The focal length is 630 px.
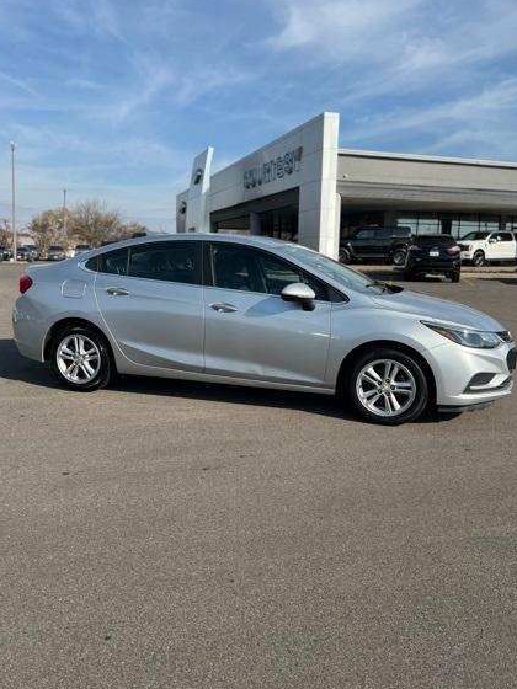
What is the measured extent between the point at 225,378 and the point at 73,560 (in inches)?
113

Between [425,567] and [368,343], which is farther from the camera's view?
[368,343]

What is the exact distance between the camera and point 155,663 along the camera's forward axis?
8.00 feet

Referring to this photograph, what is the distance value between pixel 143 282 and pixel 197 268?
1.88 feet

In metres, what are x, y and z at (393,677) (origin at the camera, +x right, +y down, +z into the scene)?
(0.50, 1.24, 2.37)

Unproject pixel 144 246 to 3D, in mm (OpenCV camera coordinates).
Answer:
(-1144, -985, 6314)

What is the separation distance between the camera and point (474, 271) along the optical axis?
2965 centimetres

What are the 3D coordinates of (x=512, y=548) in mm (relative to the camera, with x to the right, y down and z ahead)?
(1351, 1081, 3355)

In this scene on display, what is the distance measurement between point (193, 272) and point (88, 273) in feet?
3.86

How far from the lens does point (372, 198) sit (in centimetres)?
2898

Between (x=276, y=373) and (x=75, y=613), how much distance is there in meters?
3.19

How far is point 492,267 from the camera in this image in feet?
107

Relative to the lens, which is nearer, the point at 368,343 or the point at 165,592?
the point at 165,592

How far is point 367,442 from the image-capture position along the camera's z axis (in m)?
4.98

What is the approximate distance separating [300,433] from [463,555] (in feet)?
6.69

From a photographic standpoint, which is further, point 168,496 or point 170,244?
point 170,244

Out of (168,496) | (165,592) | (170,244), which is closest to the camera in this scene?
(165,592)

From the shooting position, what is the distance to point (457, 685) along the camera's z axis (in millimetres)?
2340

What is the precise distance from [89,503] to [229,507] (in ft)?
2.77

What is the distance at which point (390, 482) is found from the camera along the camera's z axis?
4179 mm

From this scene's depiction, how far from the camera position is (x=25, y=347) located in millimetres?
6613

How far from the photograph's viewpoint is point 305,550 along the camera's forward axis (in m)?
3.30

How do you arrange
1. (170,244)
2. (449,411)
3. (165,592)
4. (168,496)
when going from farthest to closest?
(170,244), (449,411), (168,496), (165,592)
